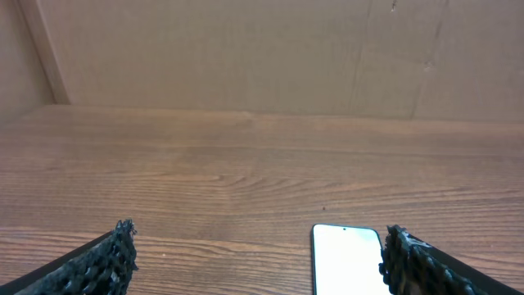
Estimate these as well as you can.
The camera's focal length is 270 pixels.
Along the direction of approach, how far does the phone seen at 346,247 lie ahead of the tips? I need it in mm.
144 mm
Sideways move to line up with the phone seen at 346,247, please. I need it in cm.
9.3 cm right
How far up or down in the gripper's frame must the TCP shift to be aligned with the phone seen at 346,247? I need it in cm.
15.4 cm down
